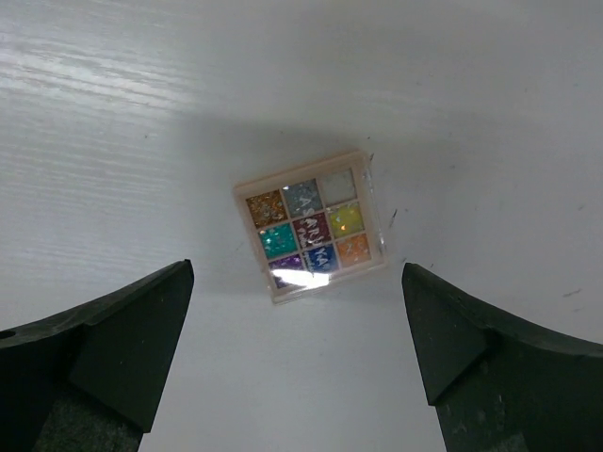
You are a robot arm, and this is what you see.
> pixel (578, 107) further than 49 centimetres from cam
No
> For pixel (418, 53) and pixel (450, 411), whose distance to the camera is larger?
Pixel (418, 53)
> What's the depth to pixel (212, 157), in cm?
About 18.2 centimetres
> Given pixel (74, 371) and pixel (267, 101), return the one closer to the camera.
Pixel (74, 371)
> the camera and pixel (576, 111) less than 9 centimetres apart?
No
